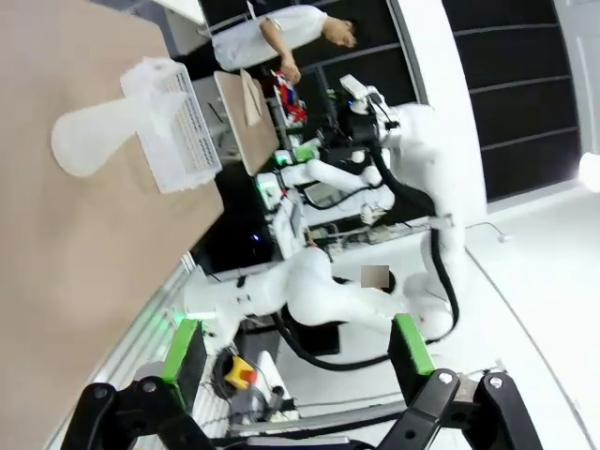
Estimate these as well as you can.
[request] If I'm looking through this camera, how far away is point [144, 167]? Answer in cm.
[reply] 61.4 cm
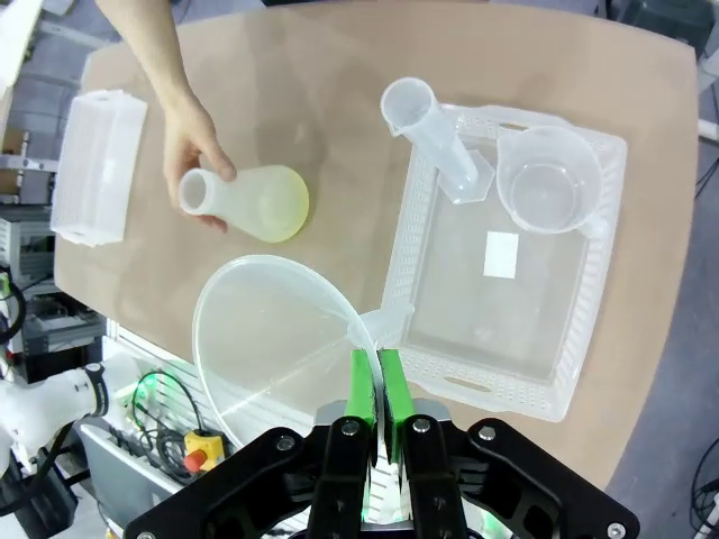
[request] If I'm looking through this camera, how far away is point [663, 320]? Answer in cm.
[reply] 37.1 cm
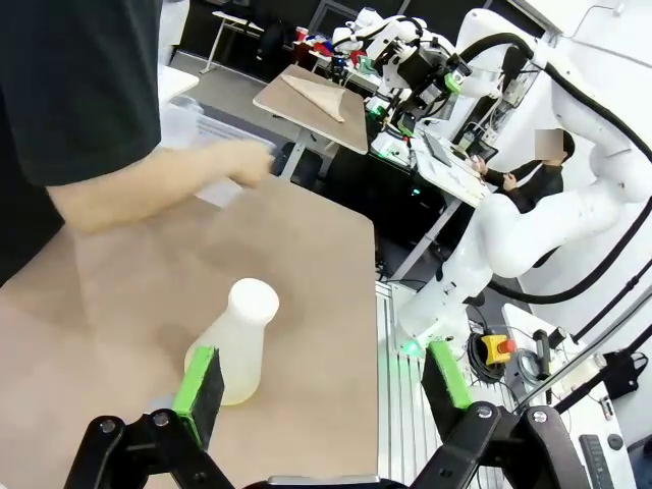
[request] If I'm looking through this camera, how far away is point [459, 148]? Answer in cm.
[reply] 269.6 cm
